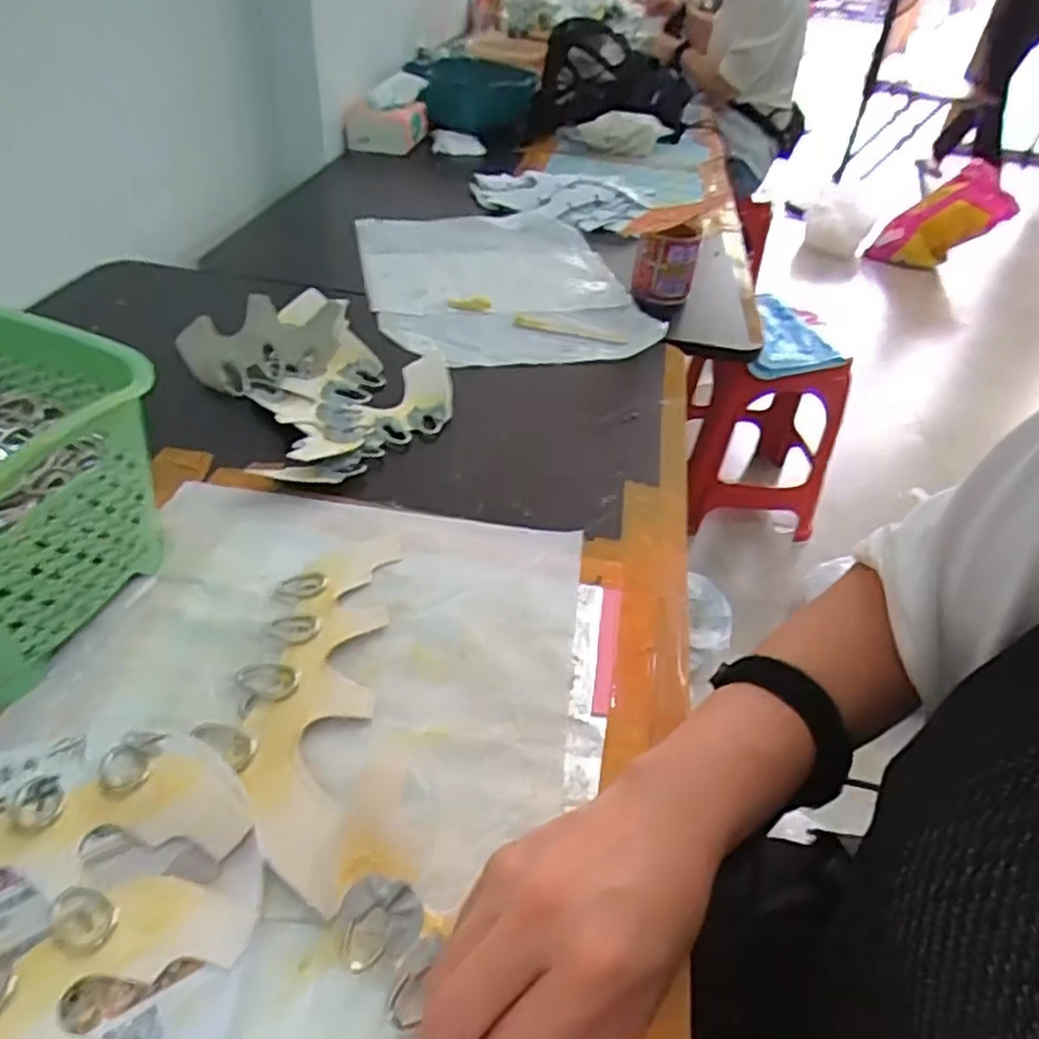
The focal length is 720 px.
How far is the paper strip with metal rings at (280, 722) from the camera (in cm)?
36.9
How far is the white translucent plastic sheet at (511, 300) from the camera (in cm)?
79.0
